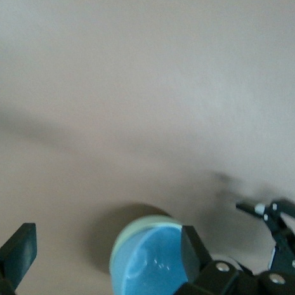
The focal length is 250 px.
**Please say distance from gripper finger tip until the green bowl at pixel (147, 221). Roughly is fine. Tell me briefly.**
7 in, roughly.

